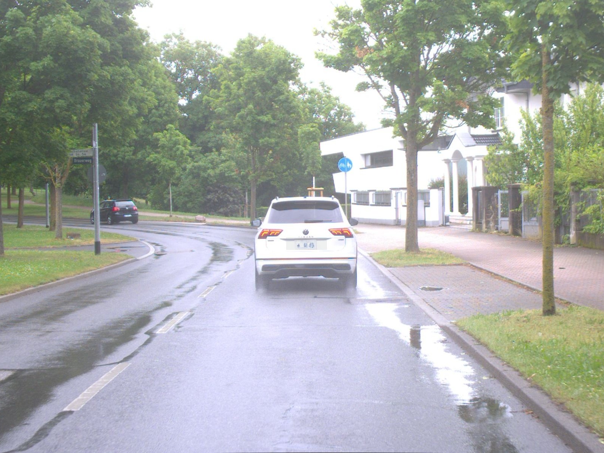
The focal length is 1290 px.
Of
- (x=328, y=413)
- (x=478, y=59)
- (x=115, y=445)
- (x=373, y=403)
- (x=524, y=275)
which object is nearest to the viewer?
(x=115, y=445)

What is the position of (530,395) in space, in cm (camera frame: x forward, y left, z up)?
(1026, -182, -133)

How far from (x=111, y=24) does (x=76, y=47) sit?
244 centimetres

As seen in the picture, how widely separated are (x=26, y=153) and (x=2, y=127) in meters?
1.53

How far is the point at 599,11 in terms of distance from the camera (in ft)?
45.7

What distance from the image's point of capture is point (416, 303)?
20665 mm

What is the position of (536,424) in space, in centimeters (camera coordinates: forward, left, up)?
(937, -170, -143)

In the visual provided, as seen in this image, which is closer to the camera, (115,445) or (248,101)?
(115,445)

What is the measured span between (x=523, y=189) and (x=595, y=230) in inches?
282

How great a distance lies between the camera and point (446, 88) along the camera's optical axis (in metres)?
29.2

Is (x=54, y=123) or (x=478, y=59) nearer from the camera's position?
(x=478, y=59)

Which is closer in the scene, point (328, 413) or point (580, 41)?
point (328, 413)

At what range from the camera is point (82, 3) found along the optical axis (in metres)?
36.8

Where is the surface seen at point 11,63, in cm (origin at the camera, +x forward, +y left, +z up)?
(3519, 788, 438)

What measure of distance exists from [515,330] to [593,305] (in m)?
3.94

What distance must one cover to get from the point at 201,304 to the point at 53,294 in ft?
14.5

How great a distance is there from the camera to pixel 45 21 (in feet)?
113

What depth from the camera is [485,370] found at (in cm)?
1249

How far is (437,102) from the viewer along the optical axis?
98.6ft

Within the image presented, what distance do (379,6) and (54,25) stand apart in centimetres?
831

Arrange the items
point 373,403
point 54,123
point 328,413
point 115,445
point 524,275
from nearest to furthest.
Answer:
point 115,445, point 328,413, point 373,403, point 524,275, point 54,123

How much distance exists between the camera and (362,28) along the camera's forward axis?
32964 mm

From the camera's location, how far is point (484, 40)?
3314cm
